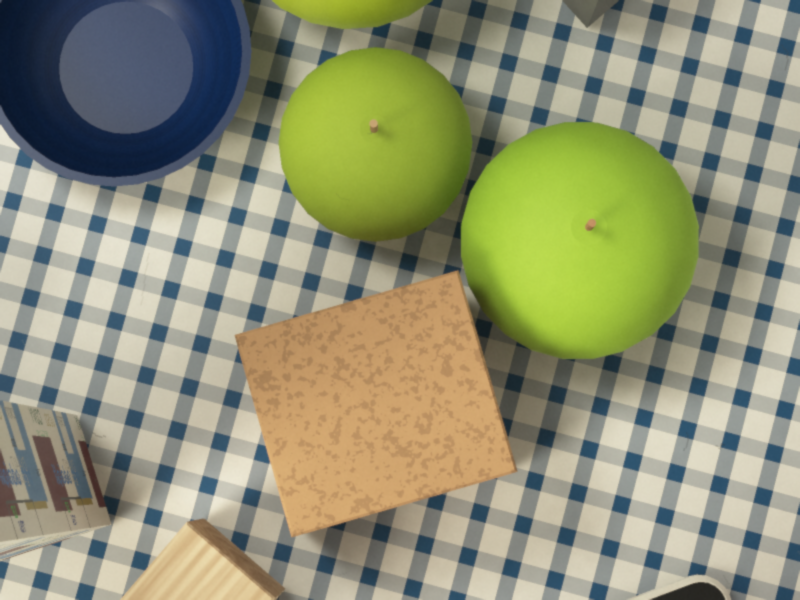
Give me the direct distance from the box at <375, 403> to the bowl at <120, 83>.
A: 155 mm
B: 264 mm

A

Distance of the spot at pixel <379, 124> relative to the spot at pixel <637, 334>?
A: 156 mm
B: 104 mm
C: 70 mm

B

i need the depth for the spot at pixel <510, 145>
A: 2622 mm
B: 1293 mm
C: 637 mm
D: 5320 mm

C

Please compute the straight-line distance between the spot at pixel <455, 418> and the spot at pixel <150, 63>.
A: 50 mm
B: 27 mm
C: 172 mm
D: 92 mm

C

i need the depth for the spot at pixel <637, 334>
A: 627 mm
B: 970 mm

A

How far does the bowl at <120, 83> lie from the point of view of this shot?
A: 1312 mm
B: 4880 mm
C: 680 mm
D: 2530 mm

C

